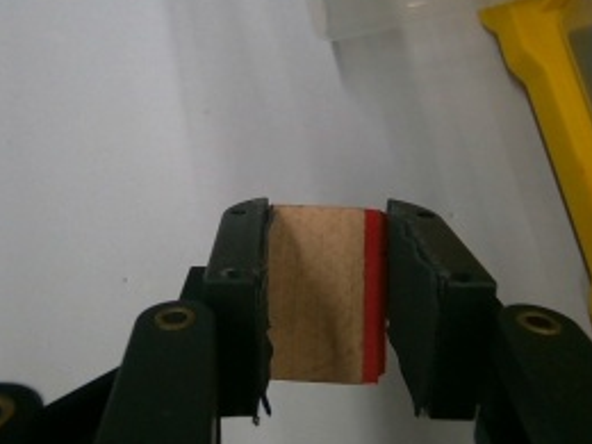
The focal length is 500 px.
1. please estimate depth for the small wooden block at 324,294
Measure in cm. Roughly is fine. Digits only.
9
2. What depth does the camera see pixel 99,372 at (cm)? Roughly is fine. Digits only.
18
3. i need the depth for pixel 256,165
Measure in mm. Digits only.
194
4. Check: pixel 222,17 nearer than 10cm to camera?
No
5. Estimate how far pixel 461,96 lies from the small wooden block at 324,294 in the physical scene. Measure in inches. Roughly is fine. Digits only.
6
